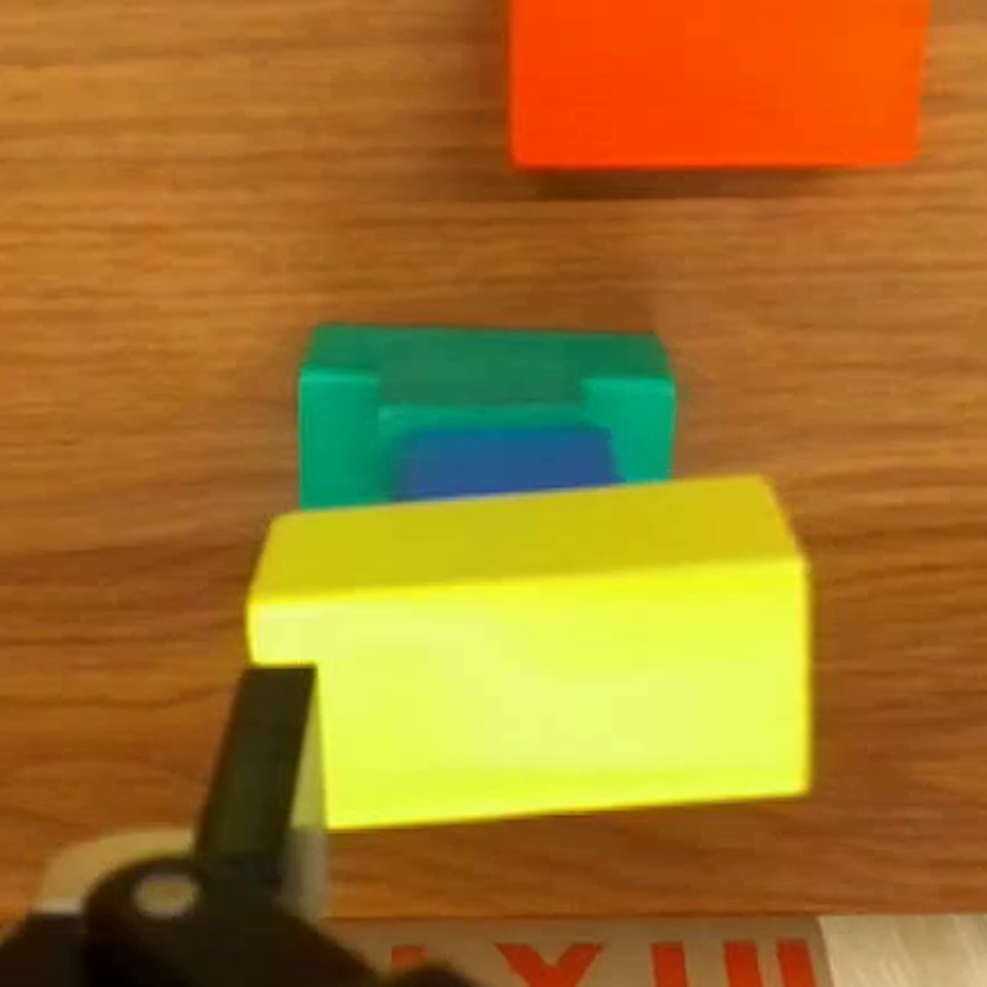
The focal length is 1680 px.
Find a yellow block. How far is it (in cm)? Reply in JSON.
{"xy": [559, 672], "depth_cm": 18.2}
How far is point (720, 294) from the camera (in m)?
0.288
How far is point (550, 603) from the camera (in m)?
0.180
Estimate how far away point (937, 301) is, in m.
0.288
